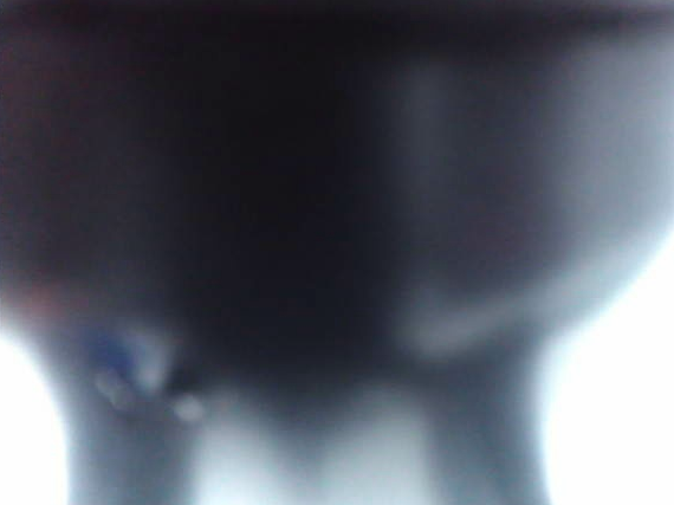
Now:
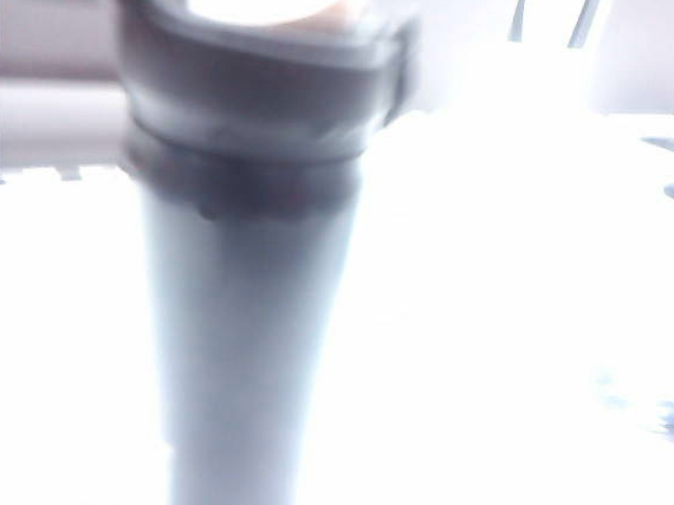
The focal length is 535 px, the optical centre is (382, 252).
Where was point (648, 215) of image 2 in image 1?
out of view
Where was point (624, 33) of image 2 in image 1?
out of view
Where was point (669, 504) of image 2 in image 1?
out of view
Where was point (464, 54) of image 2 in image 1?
out of view
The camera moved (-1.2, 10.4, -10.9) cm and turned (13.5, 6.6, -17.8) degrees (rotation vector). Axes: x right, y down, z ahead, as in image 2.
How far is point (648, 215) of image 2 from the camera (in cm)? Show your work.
Same point in image 1: out of view, so can't triangulate
Estimated depth ≈ 67.1 cm
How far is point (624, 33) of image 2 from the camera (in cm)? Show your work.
Same point in image 1: out of view, so can't triangulate
Estimated depth ≈ 84.1 cm
